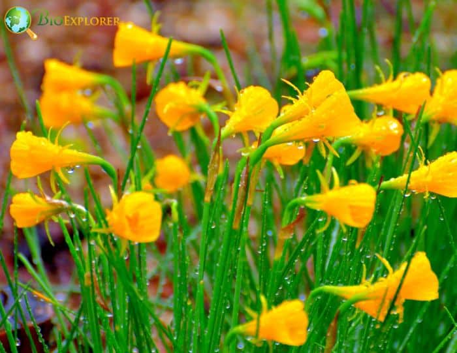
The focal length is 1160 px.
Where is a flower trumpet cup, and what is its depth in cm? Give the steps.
Pixel: (389, 287)
Opposite edges: (318, 290), (436, 276)
Span in pixels = √((436 − 318)² + (290 − 276)²) = 119 px
True span ≈ 3.7 cm
Distance from the camera = focal length × true span ÷ span in pixels = 1160 × 3.7 ÷ 119 = 36.1 cm
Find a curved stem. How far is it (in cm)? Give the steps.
Pixel: (217, 70)
Opposite edges: (194, 44), (234, 104)
Span in pixels = √((234 − 194)² + (104 − 44)²) = 72 px
True span ≈ 3.1 cm
Distance from the camera = focal length × true span ÷ span in pixels = 1160 × 3.1 ÷ 72 = 49.9 cm
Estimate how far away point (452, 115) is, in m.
0.429
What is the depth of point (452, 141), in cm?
51.7
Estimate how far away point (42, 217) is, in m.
0.386
